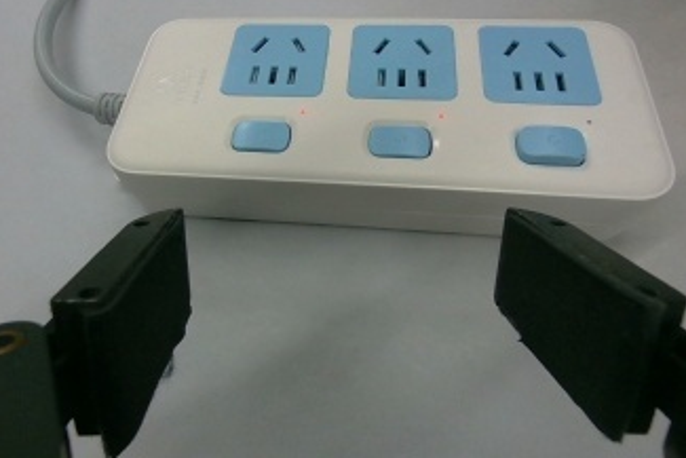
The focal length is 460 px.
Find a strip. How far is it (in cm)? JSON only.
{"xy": [389, 119], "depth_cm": 13.8}
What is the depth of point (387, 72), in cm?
14.7
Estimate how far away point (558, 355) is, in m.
0.081
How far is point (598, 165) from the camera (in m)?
0.124
